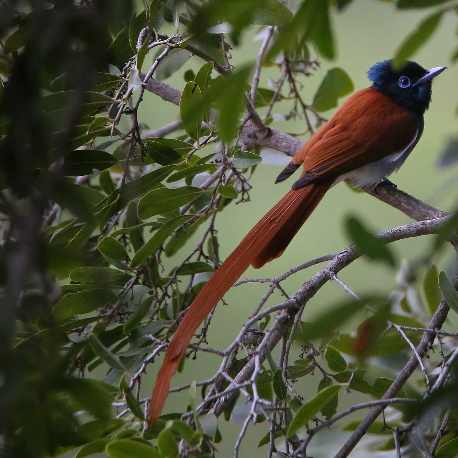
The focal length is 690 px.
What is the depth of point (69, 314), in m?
0.32
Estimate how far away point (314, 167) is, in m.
0.44
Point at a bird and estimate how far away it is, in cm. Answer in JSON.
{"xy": [324, 165], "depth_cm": 43.9}
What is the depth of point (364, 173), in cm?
47.6
